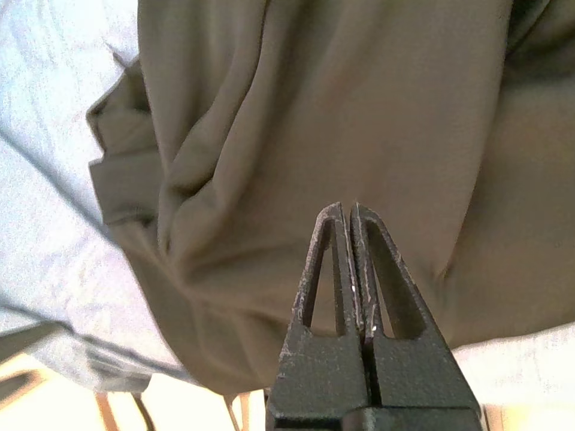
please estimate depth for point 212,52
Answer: 25.4 cm.
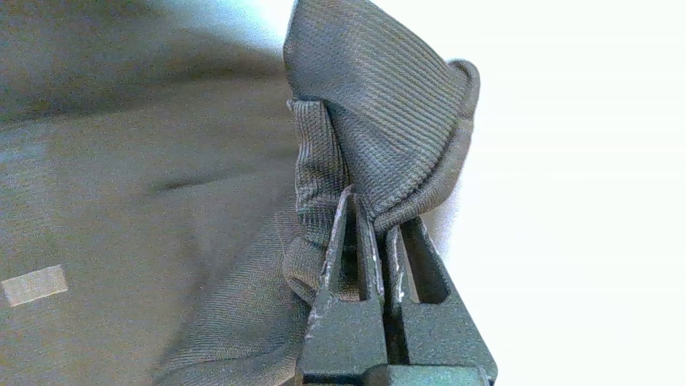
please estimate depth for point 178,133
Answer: 24.2 cm.
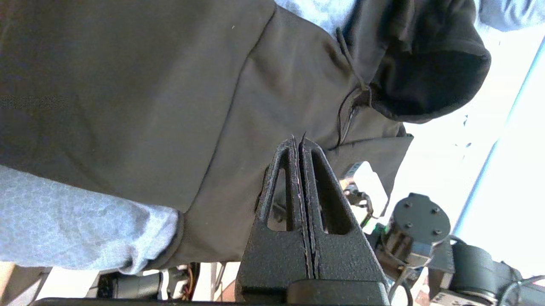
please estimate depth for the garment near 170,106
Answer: 22.9 cm.
